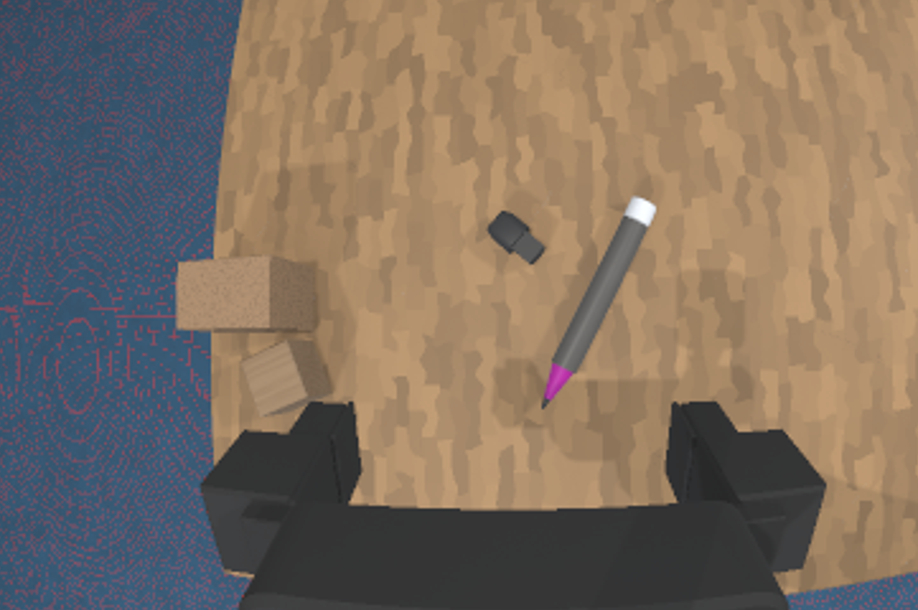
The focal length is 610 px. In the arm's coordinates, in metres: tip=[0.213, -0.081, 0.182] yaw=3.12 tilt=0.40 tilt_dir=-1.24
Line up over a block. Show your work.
Block: at (286, 377)
Spot straight below the gripper: (561, 393)
Offset right in the picture ≈ -0.164 m
Offset up in the picture ≈ 0.007 m
Picture right, in the arm's axes = (cos(yaw), sin(yaw)) = (cos(3.12), sin(3.12)) = (-1.000, 0.022)
Picture up, in the arm's axes = (-sin(yaw), cos(yaw)) = (-0.022, -1.000)
Move = offset right × picture right + offset up × picture up = -0.164 × (-1.000, 0.022) + 0.007 × (-0.022, -1.000) = (0.164, -0.011) m
Goal = tip + move = (0.213, -0.081) + (0.164, -0.011) = (0.377, -0.092) m
Length of the move = √(0.164² + (-0.011)²) = 0.164 m
Already lined up (within 0.02 m)? 0.164 ≥ 0.02, so no
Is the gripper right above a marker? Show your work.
Marker: at (598, 296)
Spot straight below the gripper: (561, 393)
Offset right in the picture ≈ 0.024 m
Offset up in the picture ≈ 0.058 m
Picture right, in the arm's axes = (cos(yaw), sin(yaw)) = (cos(3.12), sin(3.12)) = (-1.000, 0.022)
Picture up, in the arm's axes = (-sin(yaw), cos(yaw)) = (-0.022, -1.000)
Move = offset right × picture right + offset up × picture up = 0.024 × (-1.000, 0.022) + 0.058 × (-0.022, -1.000) = (-0.025, -0.057) m
Goal = tip + move = (0.213, -0.081) + (-0.025, -0.057) = (0.188, -0.138) m
Length of the move = √((-0.025)² + (-0.057)²) = 0.062 m
Lined up (within 0.02 m)? 0.062 ≥ 0.02, so no
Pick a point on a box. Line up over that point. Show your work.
Box: at (245, 296)
Spot straight below the gripper: (561, 393)
Offset right in the picture ≈ -0.182 m
Offset up in the picture ≈ 0.056 m
Picture right, in the arm's axes = (cos(yaw), sin(yaw)) = (cos(3.12), sin(3.12)) = (-1.000, 0.022)
Picture up, in the arm's axes = (-sin(yaw), cos(yaw)) = (-0.022, -1.000)
Move = offset right × picture right + offset up × picture up = -0.182 × (-1.000, 0.022) + 0.056 × (-0.022, -1.000) = (0.181, -0.060) m
Goal = tip + move = (0.213, -0.081) + (0.181, -0.060) = (0.394, -0.141) m
Length of the move = √(0.181² + (-0.060)²) = 0.191 m
Already lined up (within 0.02 m)? 0.191 ≥ 0.02, so no
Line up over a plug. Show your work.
Plug: at (514, 237)
Spot straight below the gripper: (561, 393)
Offset right in the picture ≈ -0.025 m
Offset up in the picture ≈ 0.093 m
Picture right, in the arm's axes = (cos(yaw), sin(yaw)) = (cos(3.12), sin(3.12)) = (-1.000, 0.022)
Picture up, in the arm's axes = (-sin(yaw), cos(yaw)) = (-0.022, -1.000)
Move = offset right × picture right + offset up × picture up = -0.025 × (-1.000, 0.022) + 0.093 × (-0.022, -1.000) = (0.023, -0.094) m
Goal = tip + move = (0.213, -0.081) + (0.023, -0.094) = (0.236, -0.175) m
Length of the move = √(0.023² + (-0.094)²) = 0.097 m
Already lined up (within 0.02 m)? 0.097 ≥ 0.02, so no
